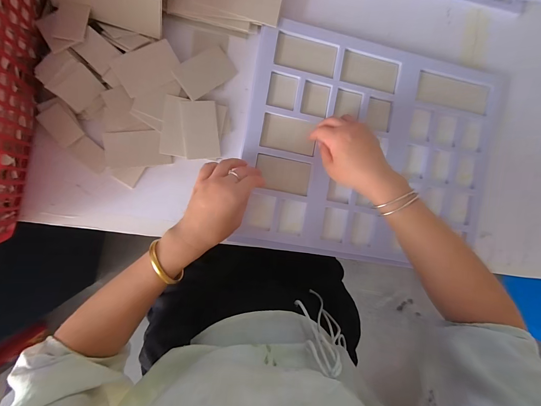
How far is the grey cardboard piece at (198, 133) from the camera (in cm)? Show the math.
Endpoints: (197, 100), (203, 159)
Actual size ≈ 9.2 cm
Apparent size = √((203 − 197)² + (159 − 100)²) = 59 px
Focal length ≈ 280 px
Distance = focal length × actual size ÷ apparent size = 280 × 9.2 ÷ 59 = 43.7 cm
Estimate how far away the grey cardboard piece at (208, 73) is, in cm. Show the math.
Endpoints: (181, 87), (229, 58)
Actual size ≈ 8.8 cm
Apparent size = √((229 − 181)² + (87 − 58)²) = 56 px
Distance = focal length × actual size ÷ apparent size = 280 × 8.8 ÷ 56 = 44.0 cm
